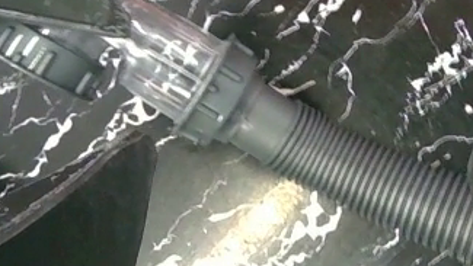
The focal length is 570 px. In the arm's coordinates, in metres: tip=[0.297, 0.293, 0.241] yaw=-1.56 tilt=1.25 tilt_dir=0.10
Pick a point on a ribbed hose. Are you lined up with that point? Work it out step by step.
Ribbed hose: at (398, 192)
Going straight down, the gripper lands at: (397, 231)
Gap right in the image ~ 0.003 m
Gap up in the image ~ 0.020 m
Image right, in the arm's axes = (cos(yaw), sin(yaw)) = (cos(-1.56), sin(-1.56)) = (0.011, -1.000)
Image up, in the arm's axes = (-sin(yaw), cos(yaw)) = (1.000, 0.011)
Move = gap right * image right + gap up * image up = 0.003 * (0.011, -1.000) + 0.020 * (1.000, 0.011) = (0.020, -0.003) m
Goal = tip + move = (0.297, 0.293) + (0.020, -0.003) = (0.317, 0.290) m
Length of the move = sqrt(0.020**2 + (-0.003)**2) = 0.02022 m
Lined up (within 0.02 m)? 0.02022 >= 0.02, so no
